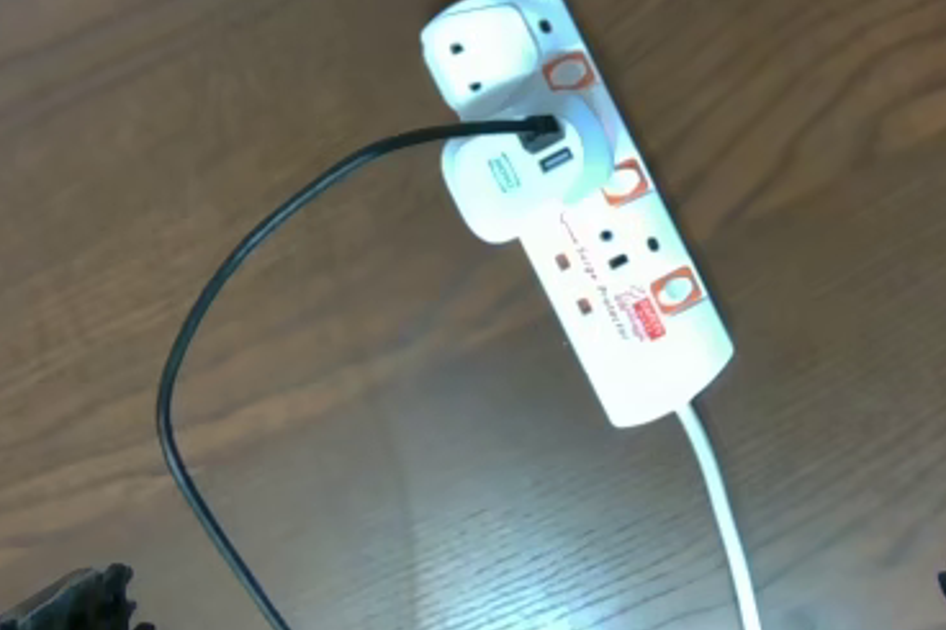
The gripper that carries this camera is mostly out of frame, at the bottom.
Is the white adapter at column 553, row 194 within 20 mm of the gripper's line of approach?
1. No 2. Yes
1
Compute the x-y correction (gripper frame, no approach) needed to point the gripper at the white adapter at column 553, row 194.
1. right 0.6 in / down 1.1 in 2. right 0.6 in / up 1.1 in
1
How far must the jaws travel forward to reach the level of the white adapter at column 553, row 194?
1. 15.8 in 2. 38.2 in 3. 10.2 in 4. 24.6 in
3
